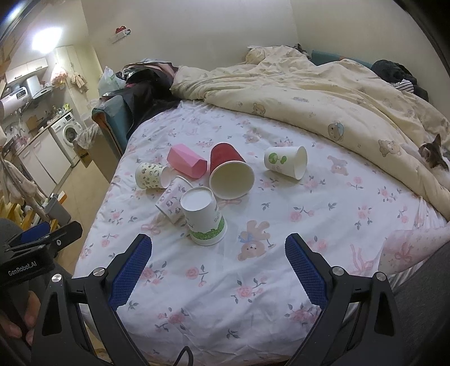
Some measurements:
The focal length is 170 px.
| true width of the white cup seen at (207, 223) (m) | 0.054 |
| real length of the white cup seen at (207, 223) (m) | 0.100 |
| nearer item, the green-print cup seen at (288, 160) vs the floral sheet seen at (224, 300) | floral sheet |
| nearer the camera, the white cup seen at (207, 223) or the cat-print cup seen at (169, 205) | white cup |
